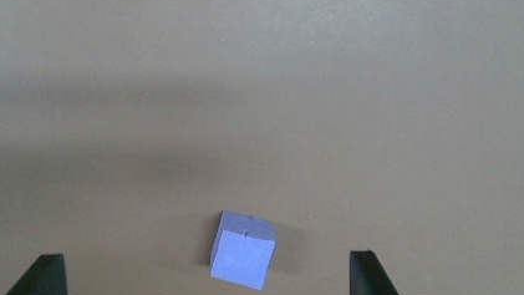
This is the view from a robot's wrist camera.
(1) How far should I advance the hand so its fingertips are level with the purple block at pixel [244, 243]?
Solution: about 14.2 in
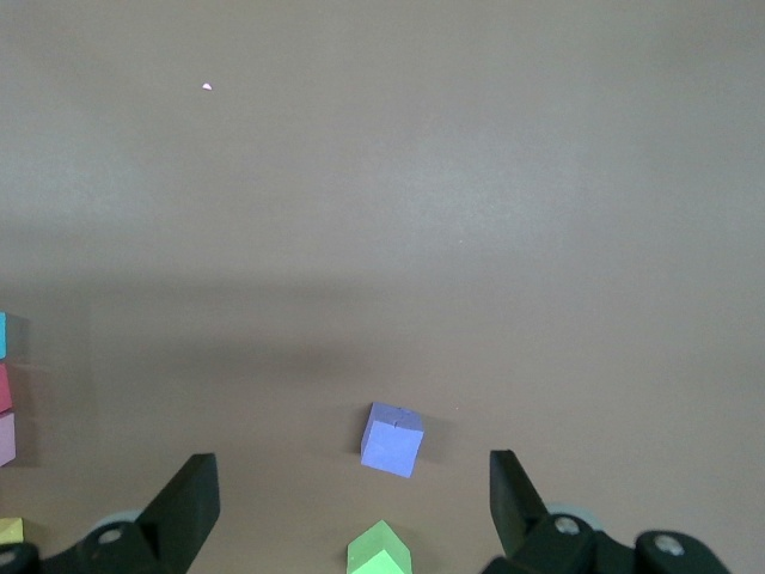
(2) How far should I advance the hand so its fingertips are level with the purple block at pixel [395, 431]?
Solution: about 14.3 in
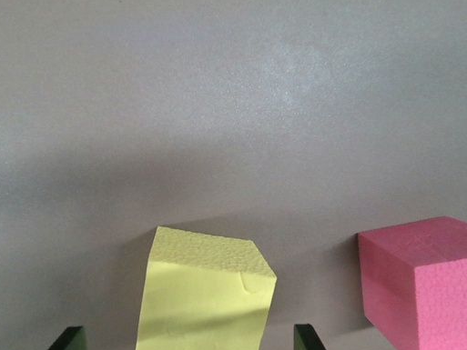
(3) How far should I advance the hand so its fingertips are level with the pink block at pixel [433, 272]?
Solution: about 0.2 in
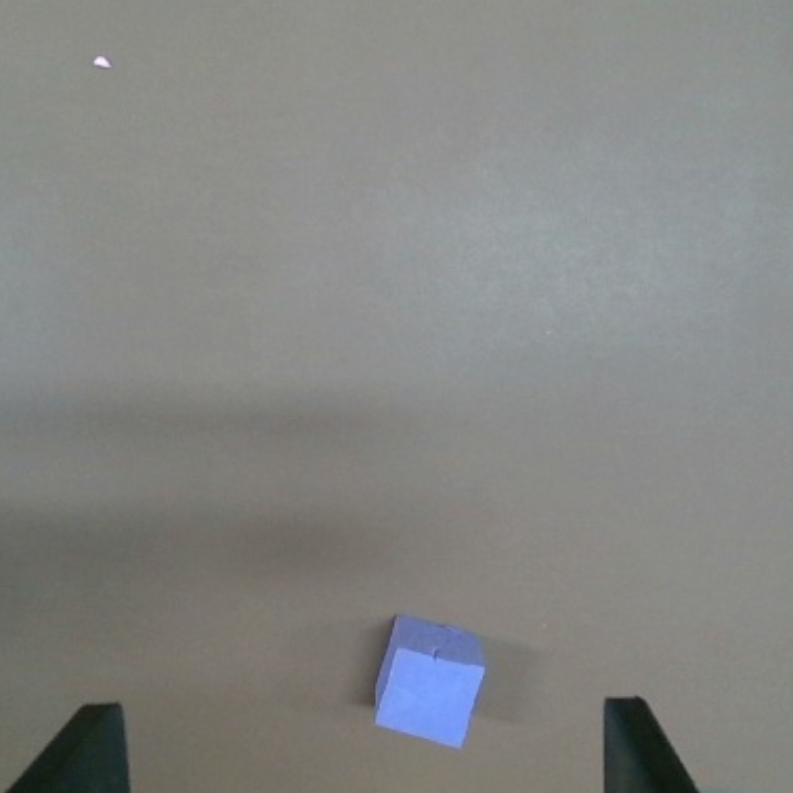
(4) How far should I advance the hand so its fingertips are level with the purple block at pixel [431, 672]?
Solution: about 14.3 in
